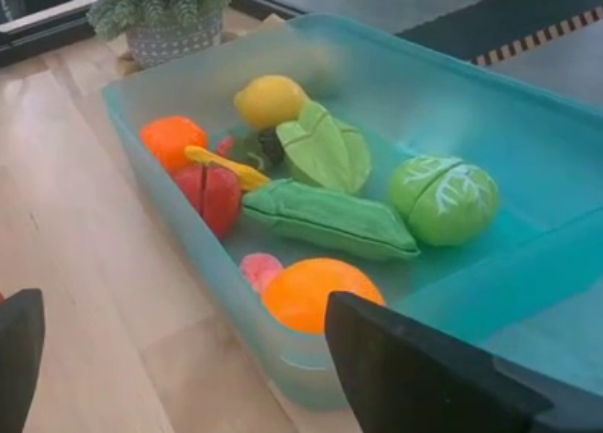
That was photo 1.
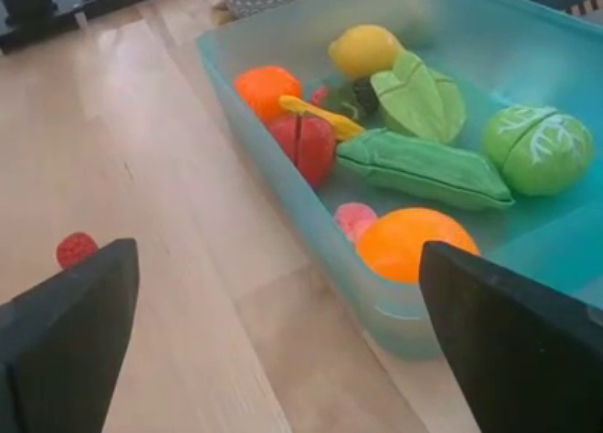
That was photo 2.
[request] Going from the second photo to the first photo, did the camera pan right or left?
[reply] right
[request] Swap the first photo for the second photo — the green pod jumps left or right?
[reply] right
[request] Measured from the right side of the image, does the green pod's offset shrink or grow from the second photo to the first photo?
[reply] grow
